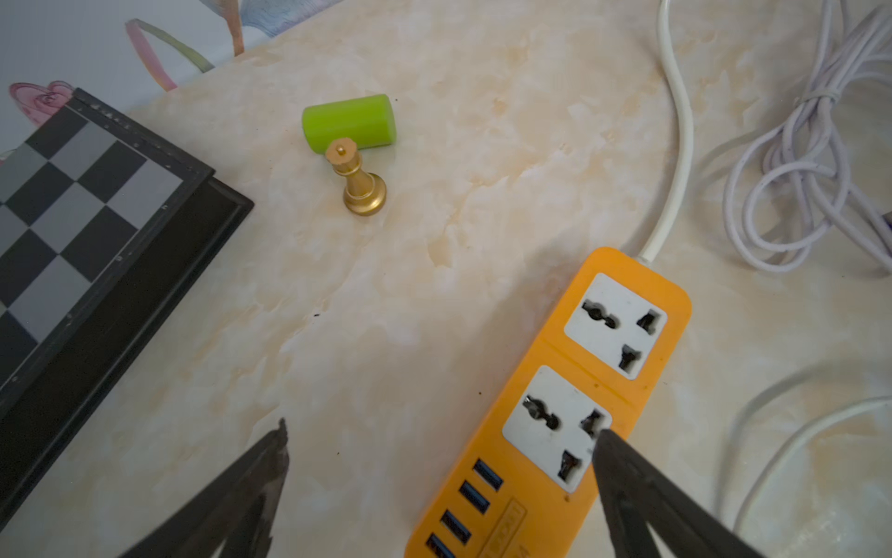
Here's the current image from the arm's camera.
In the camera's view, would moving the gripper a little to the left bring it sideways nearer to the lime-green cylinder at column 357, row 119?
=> Yes
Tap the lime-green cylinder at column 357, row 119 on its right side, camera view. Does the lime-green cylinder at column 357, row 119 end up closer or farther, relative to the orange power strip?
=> Farther
